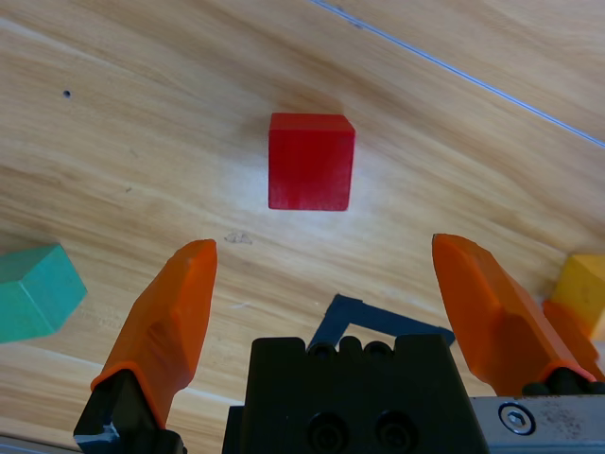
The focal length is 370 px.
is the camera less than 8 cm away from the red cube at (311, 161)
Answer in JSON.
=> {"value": false}
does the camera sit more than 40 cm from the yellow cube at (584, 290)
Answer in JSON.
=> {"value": false}
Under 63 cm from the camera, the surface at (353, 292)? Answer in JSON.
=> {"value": true}
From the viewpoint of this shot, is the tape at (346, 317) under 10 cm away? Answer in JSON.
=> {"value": false}
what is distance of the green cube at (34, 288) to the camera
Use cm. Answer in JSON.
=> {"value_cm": 20.9}
